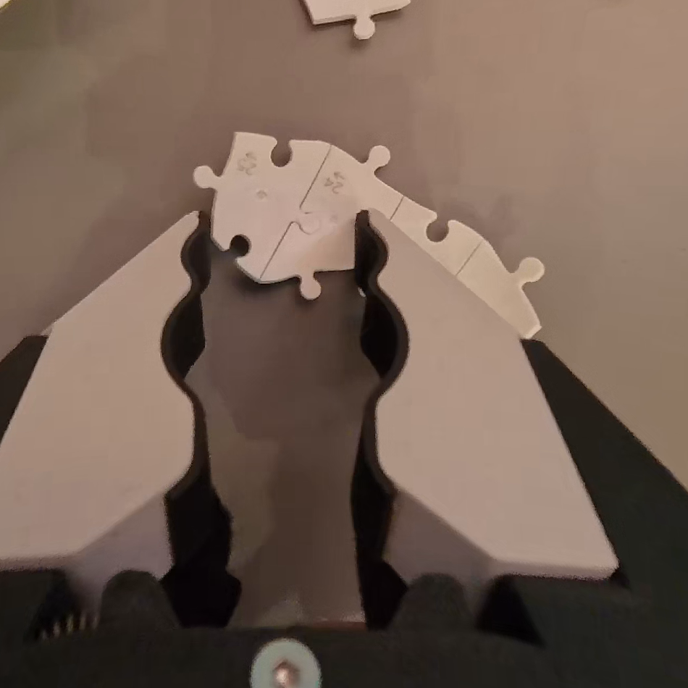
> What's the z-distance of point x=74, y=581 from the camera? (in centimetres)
about 6.3 centimetres
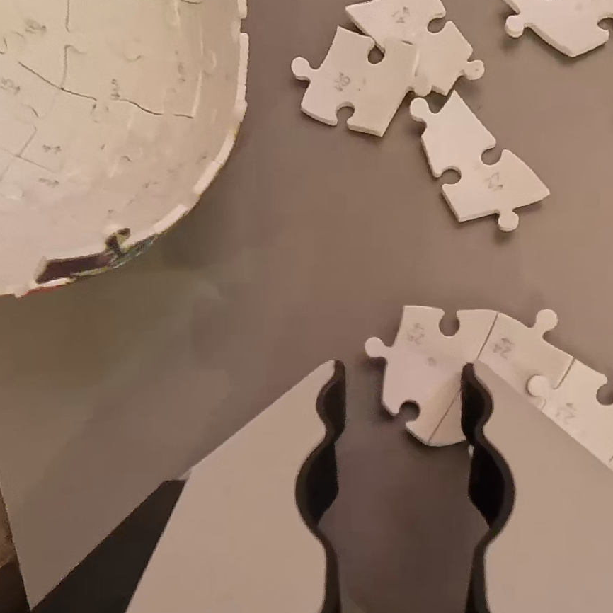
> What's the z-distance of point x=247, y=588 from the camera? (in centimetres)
about 7.1 centimetres
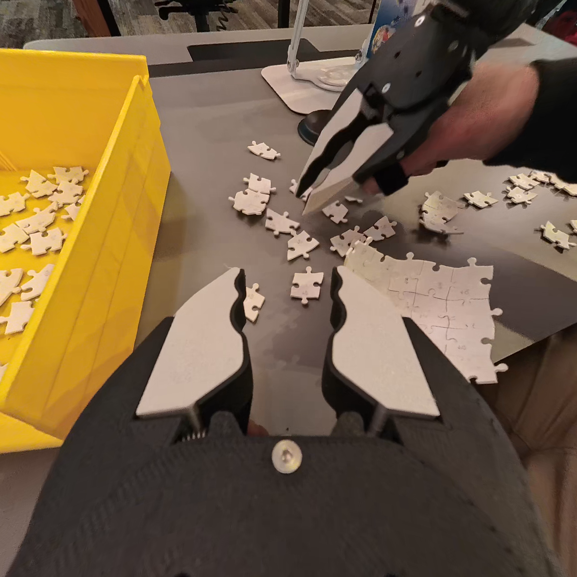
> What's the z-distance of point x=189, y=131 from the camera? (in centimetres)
about 33.7 centimetres
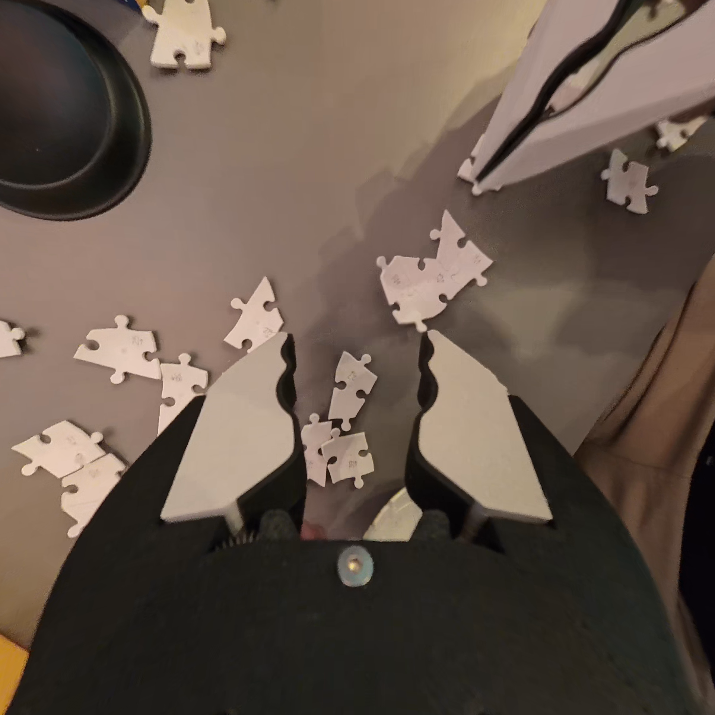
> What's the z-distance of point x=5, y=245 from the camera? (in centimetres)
about 14.4 centimetres
